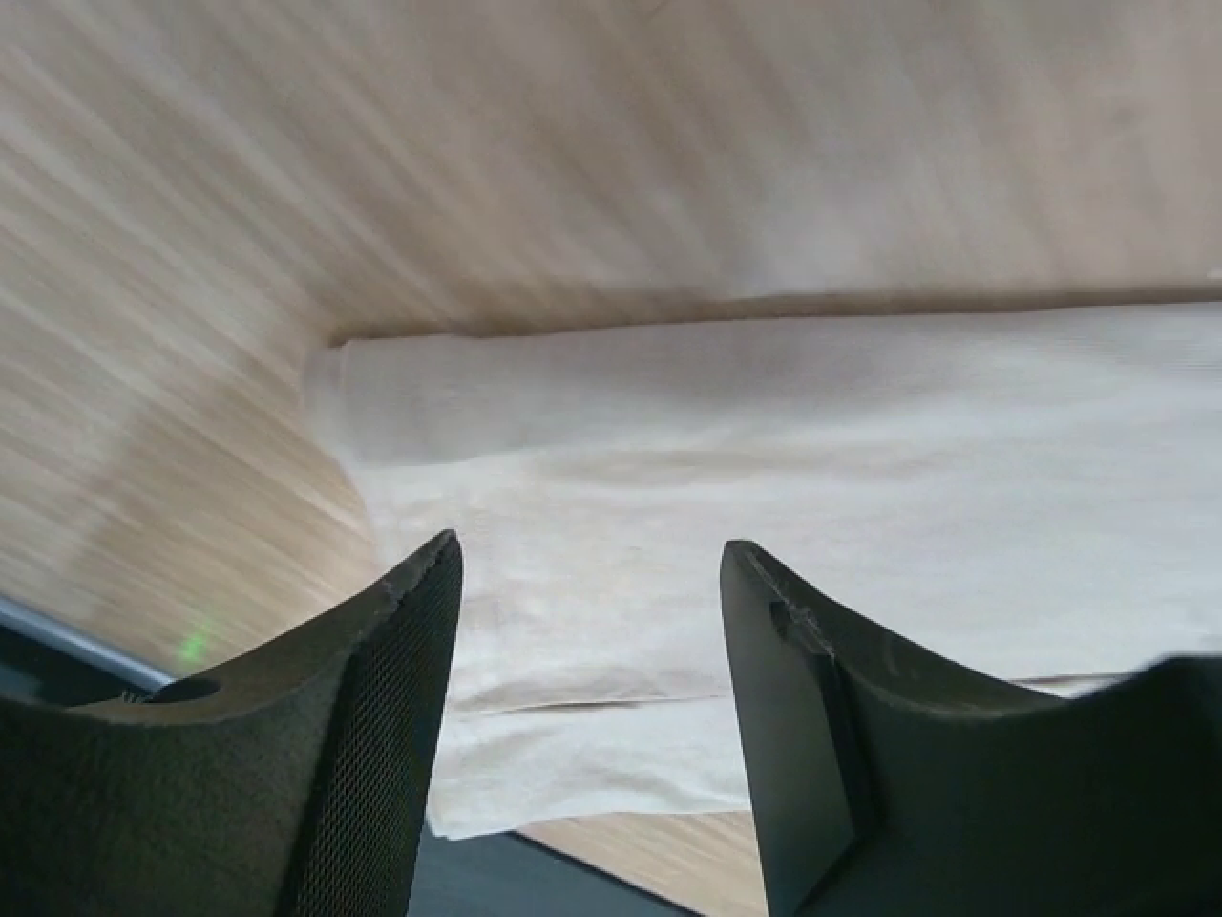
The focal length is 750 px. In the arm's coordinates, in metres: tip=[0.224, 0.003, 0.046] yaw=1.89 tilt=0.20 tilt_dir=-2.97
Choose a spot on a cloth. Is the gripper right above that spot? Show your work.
Cloth: at (995, 482)
Spot straight below the gripper: (592, 442)
Offset right in the image ≈ 0.101 m
Offset up in the image ≈ -0.013 m
Image right, in the arm's axes = (cos(yaw), sin(yaw)) = (cos(1.89), sin(1.89)) = (-0.314, 0.949)
Image up, in the arm's axes = (-sin(yaw), cos(yaw)) = (-0.949, -0.314)
Move = offset right * image right + offset up * image up = 0.101 * (-0.314, 0.949) + (-0.013) * (-0.949, -0.314) = (-0.019, 0.100) m
New position = tip + move = (0.224, 0.003) + (-0.019, 0.100) = (0.205, 0.103) m
Distance to move = sqrt((-0.019)^2 + 0.100^2) = 0.102 m
Lined up (within 0.02 m)? 0.102 >= 0.02, so no
